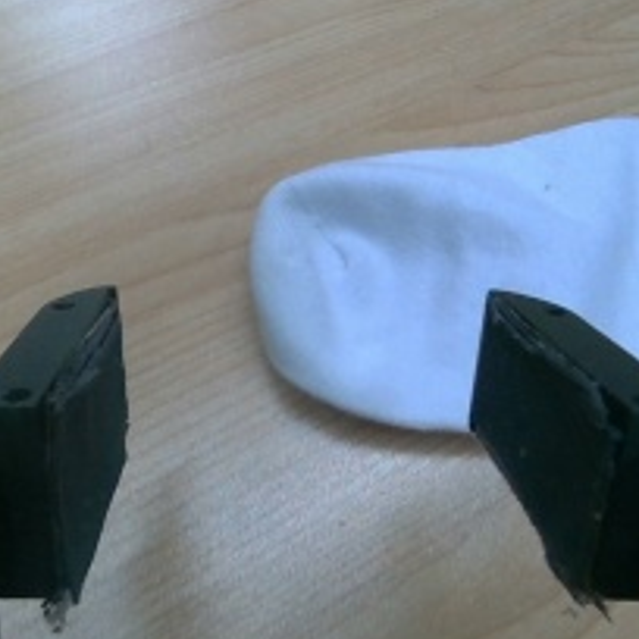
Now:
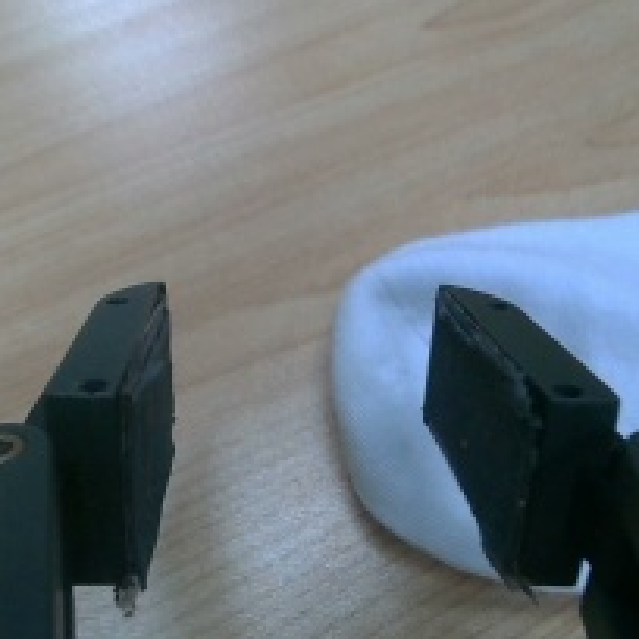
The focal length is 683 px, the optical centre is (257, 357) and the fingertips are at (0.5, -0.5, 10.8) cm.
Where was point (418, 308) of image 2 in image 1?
[325, 218]
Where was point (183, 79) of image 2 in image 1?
[129, 34]
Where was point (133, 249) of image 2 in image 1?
[86, 175]
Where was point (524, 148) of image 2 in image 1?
[424, 92]
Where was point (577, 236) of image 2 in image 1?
[461, 160]
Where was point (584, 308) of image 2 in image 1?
[456, 209]
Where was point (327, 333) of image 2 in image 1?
[247, 241]
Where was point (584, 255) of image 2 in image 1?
[463, 173]
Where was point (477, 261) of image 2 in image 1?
[375, 178]
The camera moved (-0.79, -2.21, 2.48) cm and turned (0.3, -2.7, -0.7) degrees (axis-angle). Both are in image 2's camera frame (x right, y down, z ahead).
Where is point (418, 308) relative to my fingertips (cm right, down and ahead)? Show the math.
In image 1: (325, 218)
Lens distortion: small
Corrected for the turn = (325, 218) rotated by (-0.3, 2.7, 0.7) degrees = (359, 222)
Shift in y = 222 − 308 = -86 px
Pixels from centre = 222 − 357 = -135 px
Depth = (focal length × move down − pixels from centre × move ahead) ÷ shift = (683 × (-2.21) − (-135) × 2.48) ÷ (-86) = (-1509.43 − (-334.8)) ÷ (-86) = -1174.63 ÷ (-86) = 13.7 cm
Right of the camera = (x − centre x) × depth ÷ focal length = (418 − 257) × 13.7 ÷ 683 = 3.2 cm
Down from the camera = (y − centre y) × depth ÷ focal length = (308 − 357) × 13.7 ÷ 683 = -1.0 cm
From the fingertips = (right, down, depth) − fingertips = (3.2, -1.0, 13.7) − (0.5, -0.5, 10.8) = (2.7, -0.5, 2.9) cm
Would the fingertips close on that exact spot? no
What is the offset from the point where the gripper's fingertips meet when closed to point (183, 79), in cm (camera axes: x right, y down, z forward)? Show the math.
In image 1: (129, 34)
Lens distortion: small
Corrected for the turn = (129, 34) rotated by (-0.3, 2.7, 0.7) degrees = (166, 39)
Shift in y = 39 − 79 = -40 px
Pixels from centre = 39 − 357 = -318 px
Depth = (focal length × move down − pixels from centre × move ahead) ÷ shift = (683 × (-2.21) − (-318) × 2.48) ÷ (-40) = (-1509.43 − (-788.64)) ÷ (-40) = -720.79 ÷ (-40) = 18.0 cm
Right of the camera = (x − centre x) × depth ÷ focal length = (183 − 257) × 18.0 ÷ 683 = -2.0 cm
Down from the camera = (y − centre y) × depth ÷ focal length = (79 − 357) × 18.0 ÷ 683 = -7.3 cm
From the fingertips = (right, down, depth) − fingertips = (-2.0, -7.3, 18.0) − (0.5, -0.5, 10.8) = (-2.5, -6.8, 7.2) cm
Would the fingertips close on that exact spot? no
